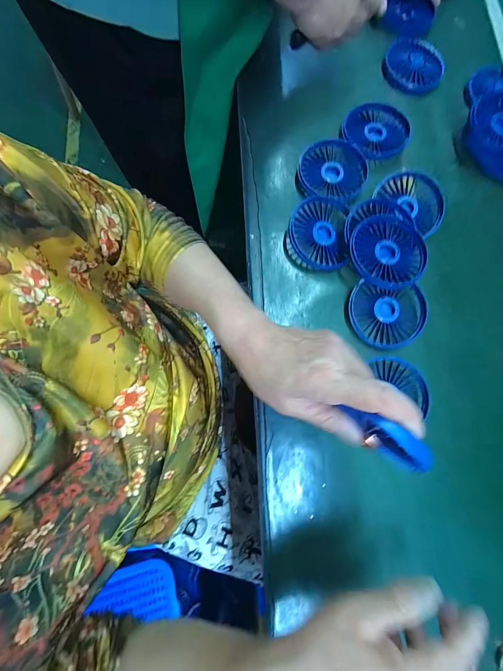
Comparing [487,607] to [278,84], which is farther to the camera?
[278,84]

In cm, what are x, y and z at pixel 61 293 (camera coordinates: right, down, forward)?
(-11.9, -2.6, 17.4)

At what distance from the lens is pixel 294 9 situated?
313 mm

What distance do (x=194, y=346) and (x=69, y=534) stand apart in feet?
0.734

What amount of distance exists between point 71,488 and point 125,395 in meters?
0.073

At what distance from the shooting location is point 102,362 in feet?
0.693

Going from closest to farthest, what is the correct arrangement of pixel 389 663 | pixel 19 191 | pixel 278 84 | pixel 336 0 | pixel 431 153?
pixel 19 191 → pixel 389 663 → pixel 336 0 → pixel 431 153 → pixel 278 84

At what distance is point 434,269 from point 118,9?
45.1 cm

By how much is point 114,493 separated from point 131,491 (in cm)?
1.3

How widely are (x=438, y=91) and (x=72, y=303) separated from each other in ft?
1.888

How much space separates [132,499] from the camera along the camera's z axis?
0.227m

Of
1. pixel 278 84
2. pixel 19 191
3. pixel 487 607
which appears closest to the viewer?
pixel 19 191

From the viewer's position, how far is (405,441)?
177 millimetres

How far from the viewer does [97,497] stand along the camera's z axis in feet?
0.705

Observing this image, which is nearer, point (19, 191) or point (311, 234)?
point (19, 191)

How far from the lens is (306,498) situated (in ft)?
0.928

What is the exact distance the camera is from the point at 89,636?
0.244 meters

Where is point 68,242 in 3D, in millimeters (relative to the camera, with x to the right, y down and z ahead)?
(-125, -64, 190)

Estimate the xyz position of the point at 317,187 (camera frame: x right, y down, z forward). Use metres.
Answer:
(0.085, -0.191, 0.358)

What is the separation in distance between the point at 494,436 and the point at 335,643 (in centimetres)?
27.9

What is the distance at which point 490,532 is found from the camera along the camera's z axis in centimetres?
29.3

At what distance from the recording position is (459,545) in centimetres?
28.8

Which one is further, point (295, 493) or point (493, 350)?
point (493, 350)
